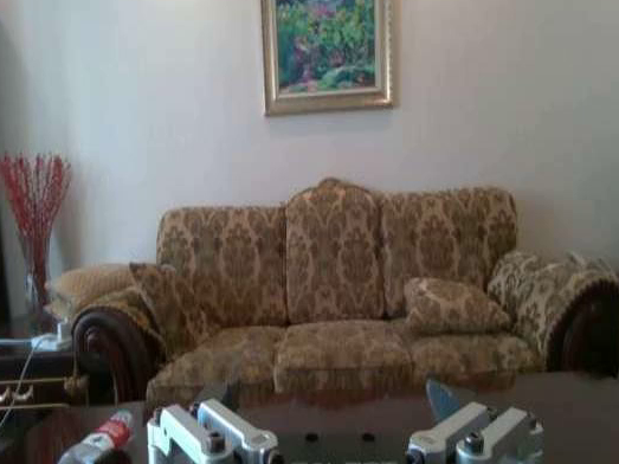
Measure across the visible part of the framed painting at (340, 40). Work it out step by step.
Physical span: about 78.3 cm
Edge pixels: (263, 44), (392, 39)
Apparent span = sqrt((392 - 263)^2 + (44 - 39)^2) = 129 px
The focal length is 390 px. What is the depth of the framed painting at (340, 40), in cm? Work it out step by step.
Distance = focal length * physical span / apparent span = 390 * 78.3 / 129 = 236.7 cm
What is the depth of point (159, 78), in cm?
238.8
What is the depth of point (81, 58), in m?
2.386
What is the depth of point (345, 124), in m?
2.396
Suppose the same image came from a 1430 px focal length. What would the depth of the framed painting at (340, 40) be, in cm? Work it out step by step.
Distance = focal length * physical span / apparent span = 1430 * 78.3 / 129 = 868.0 cm
